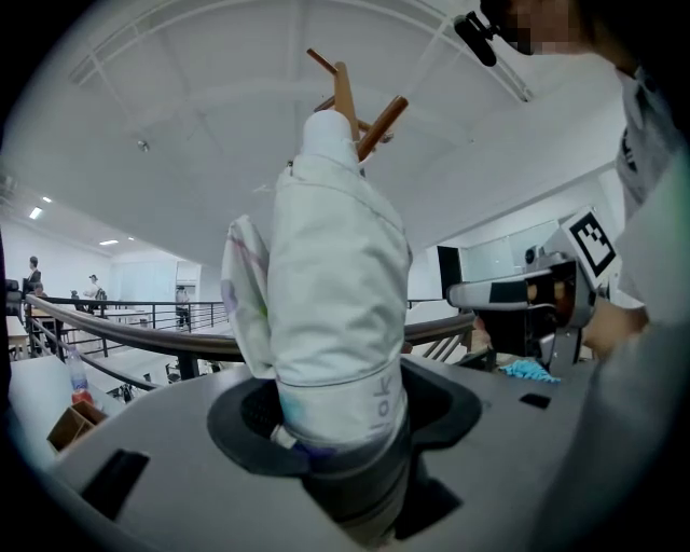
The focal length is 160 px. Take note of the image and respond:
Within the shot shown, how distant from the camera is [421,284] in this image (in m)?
4.279

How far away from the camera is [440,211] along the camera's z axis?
9.859ft

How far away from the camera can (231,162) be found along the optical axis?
90.46 inches

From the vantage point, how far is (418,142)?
229.5 cm

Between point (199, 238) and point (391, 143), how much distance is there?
5243 millimetres

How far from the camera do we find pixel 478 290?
0.125 m

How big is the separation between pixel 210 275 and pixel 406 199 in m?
6.466

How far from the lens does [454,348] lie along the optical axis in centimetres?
244.0

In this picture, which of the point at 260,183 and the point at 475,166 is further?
the point at 260,183

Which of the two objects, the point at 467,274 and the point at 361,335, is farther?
the point at 467,274

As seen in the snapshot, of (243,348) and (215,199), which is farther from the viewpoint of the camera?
(215,199)

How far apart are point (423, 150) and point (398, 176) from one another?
0.763m

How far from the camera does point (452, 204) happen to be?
2710 mm

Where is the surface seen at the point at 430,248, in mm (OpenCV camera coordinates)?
(2274, -705, 4054)

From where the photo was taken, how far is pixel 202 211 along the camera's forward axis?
3.195 metres

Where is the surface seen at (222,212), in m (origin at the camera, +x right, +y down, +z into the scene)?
(-3.187, -1.605, 3.488)

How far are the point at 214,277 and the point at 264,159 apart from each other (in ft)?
14.591

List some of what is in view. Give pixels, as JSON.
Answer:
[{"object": "coat rack", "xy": [347, 93]}, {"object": "umbrella", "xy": [333, 302]}]
